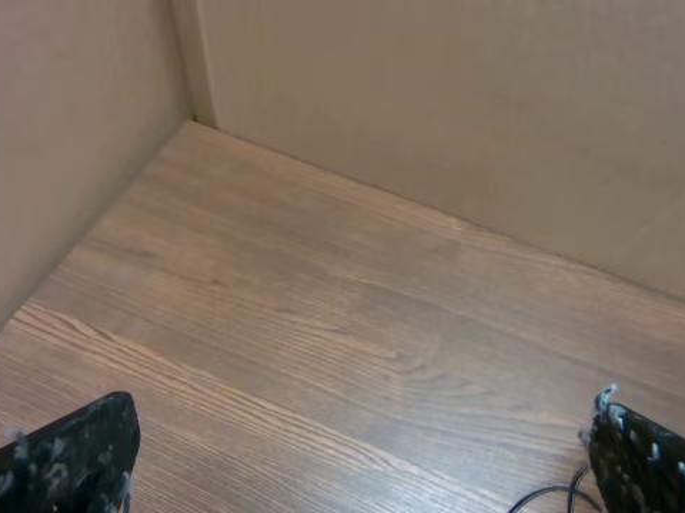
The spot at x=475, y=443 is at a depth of 55.7 centimeters.
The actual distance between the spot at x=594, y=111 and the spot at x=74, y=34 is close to 61.6 centimeters.
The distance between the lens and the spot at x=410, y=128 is 64.5 centimeters.
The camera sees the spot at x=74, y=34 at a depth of 56.4 centimeters.
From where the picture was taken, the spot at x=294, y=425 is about 55.8 centimeters away.
